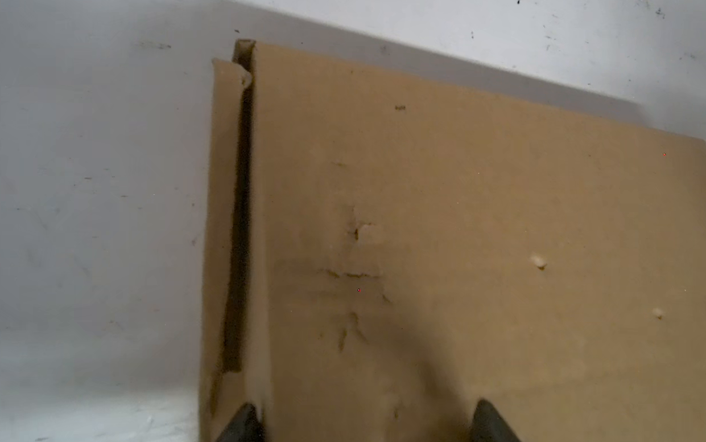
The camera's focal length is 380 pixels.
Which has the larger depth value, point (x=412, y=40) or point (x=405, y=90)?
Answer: Point (x=412, y=40)
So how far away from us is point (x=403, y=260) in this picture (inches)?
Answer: 4.3 inches
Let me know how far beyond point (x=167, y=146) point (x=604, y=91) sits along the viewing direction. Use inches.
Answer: 4.1 inches
